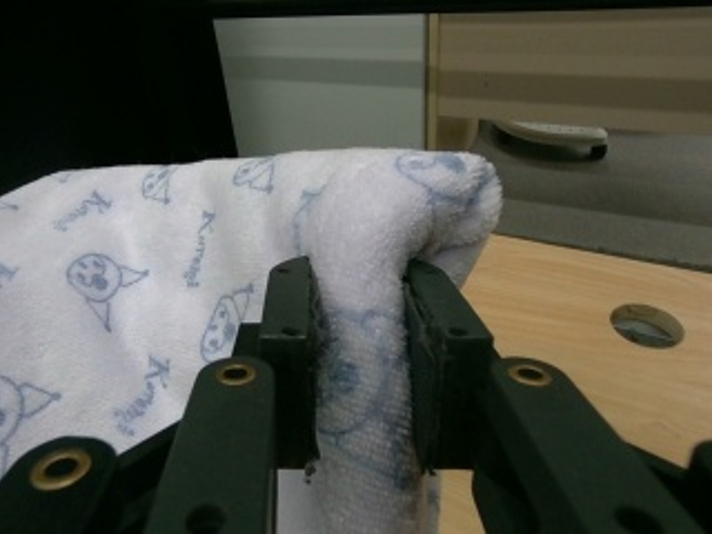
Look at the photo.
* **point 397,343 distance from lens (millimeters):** 93
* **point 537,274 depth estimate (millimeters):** 460
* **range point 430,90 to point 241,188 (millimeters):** 1329
